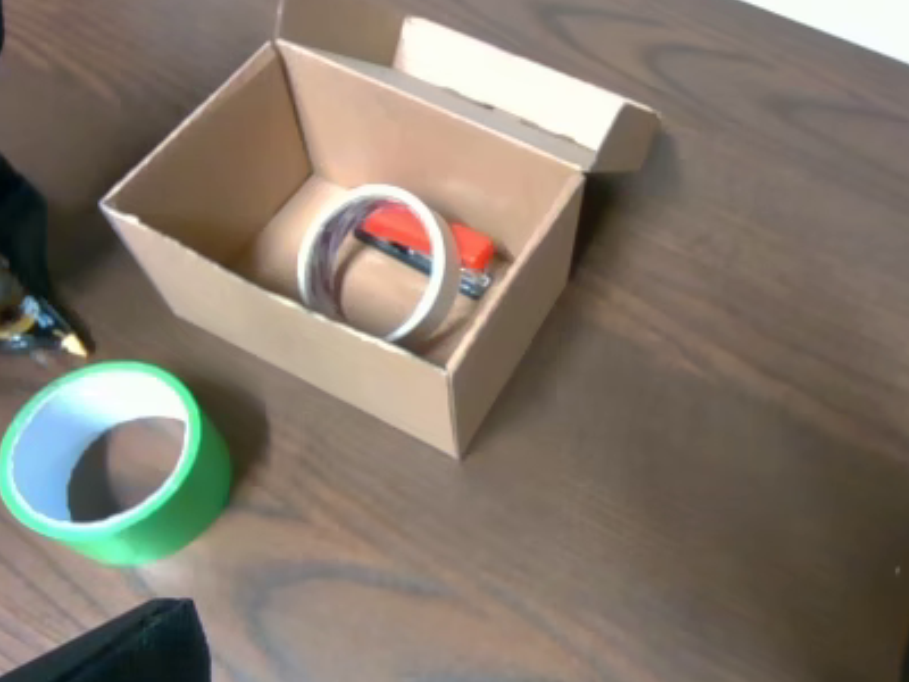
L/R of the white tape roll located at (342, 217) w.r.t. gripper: left
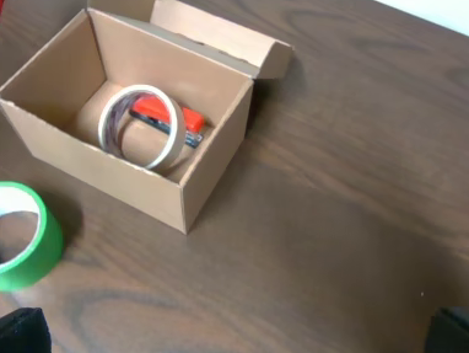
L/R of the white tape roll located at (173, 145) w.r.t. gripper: left
